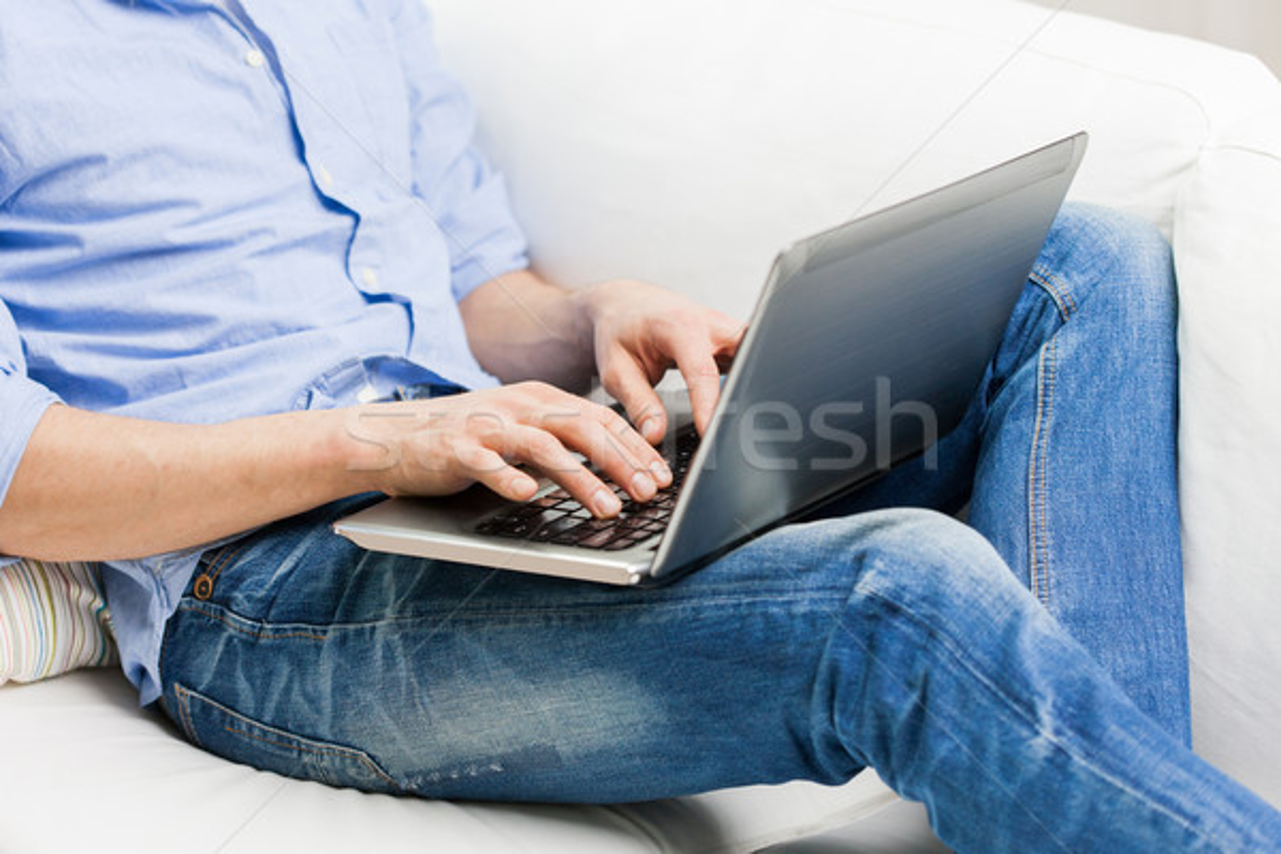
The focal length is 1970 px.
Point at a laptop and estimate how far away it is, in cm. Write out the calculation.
Position in the image: (791, 391)
Edges: (361, 545), (1085, 141)
Span in pixels = sqrt((1085 - 361)^2 + (545 - 141)^2) = 829 px
Physical span: about 49.0 cm
Distance = focal length * physical span / span in pixels = 1970 * 49.0 / 829 = 116.4 cm
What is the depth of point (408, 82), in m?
1.643
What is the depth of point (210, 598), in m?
1.306
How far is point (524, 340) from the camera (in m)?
1.624
